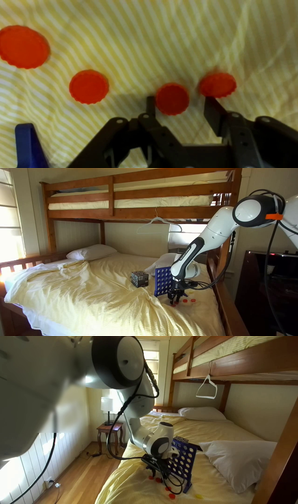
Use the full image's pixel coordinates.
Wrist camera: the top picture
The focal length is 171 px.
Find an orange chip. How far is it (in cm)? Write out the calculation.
Position in the image: (172, 100)
Endpoints: (155, 99), (189, 99)
Span in the image = 189 - 155 = 34 px
Physical span ≈ 3.2 cm
Depth = focal length · physical span / span in the image = 171 · 3.2 / 34 = 16.1 cm
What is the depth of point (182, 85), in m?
0.157
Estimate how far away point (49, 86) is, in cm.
14.9
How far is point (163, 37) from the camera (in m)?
0.137
